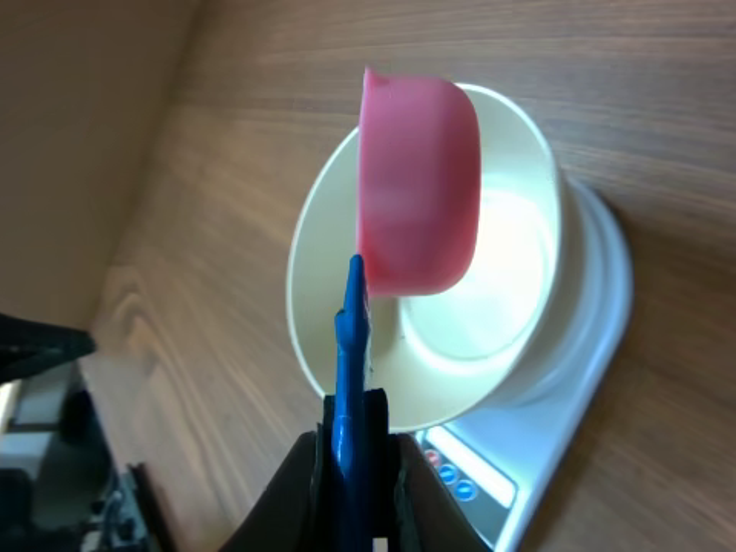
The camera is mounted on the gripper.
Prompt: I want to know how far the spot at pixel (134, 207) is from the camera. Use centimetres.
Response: 85.9 cm

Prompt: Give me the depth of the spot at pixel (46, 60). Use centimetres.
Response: 73.5 cm

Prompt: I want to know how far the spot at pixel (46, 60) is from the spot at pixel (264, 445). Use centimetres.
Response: 68.0 cm

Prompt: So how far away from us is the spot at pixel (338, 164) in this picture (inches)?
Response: 11.4 in

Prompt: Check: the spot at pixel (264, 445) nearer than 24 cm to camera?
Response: no

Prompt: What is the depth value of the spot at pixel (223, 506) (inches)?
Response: 19.1 in

